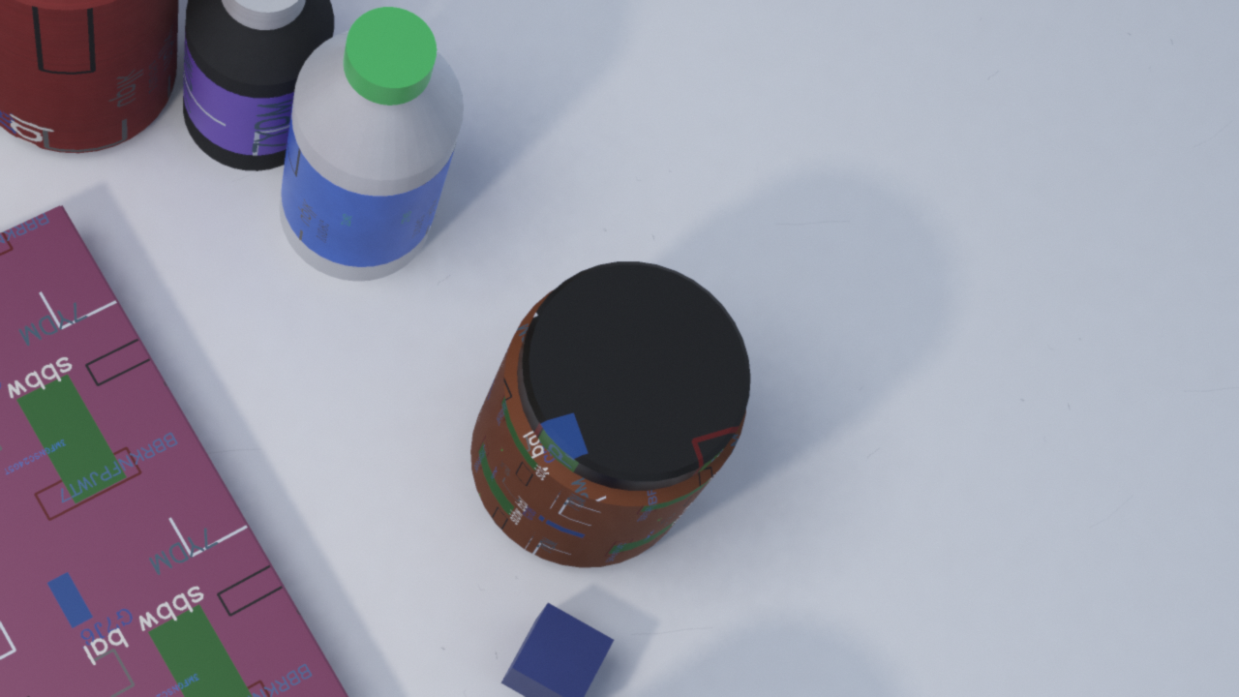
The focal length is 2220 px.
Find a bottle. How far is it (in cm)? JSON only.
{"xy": [369, 146], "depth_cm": 75.4}
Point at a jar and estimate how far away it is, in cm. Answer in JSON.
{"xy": [610, 413], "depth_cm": 73.5}
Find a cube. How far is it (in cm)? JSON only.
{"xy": [558, 656], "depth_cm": 79.0}
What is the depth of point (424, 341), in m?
0.85
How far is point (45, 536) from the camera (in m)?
0.77
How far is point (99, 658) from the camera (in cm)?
75.6
